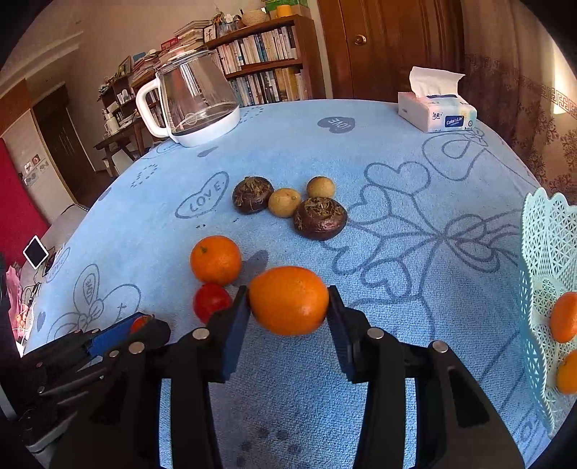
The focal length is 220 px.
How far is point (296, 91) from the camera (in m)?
1.052
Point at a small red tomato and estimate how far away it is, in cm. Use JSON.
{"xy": [211, 298], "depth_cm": 13.1}
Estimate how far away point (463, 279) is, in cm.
12.2
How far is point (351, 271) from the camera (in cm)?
15.0
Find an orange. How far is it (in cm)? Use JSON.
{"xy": [289, 298], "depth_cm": 9.7}
